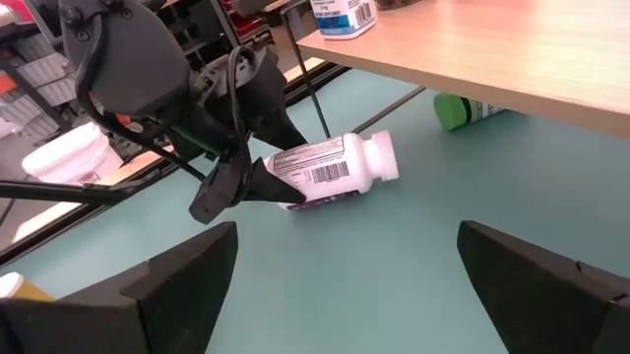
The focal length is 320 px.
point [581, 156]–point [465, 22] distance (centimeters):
17
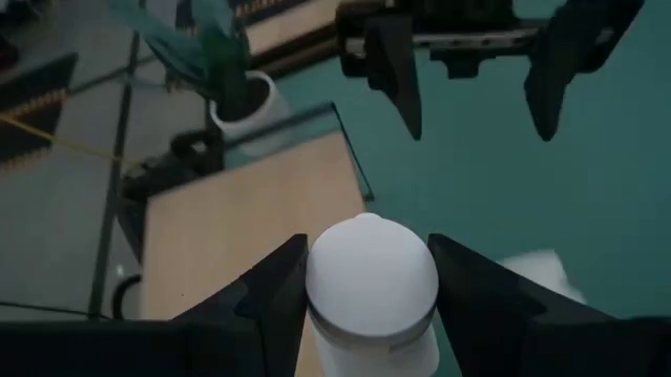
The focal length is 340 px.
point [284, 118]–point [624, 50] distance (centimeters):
44
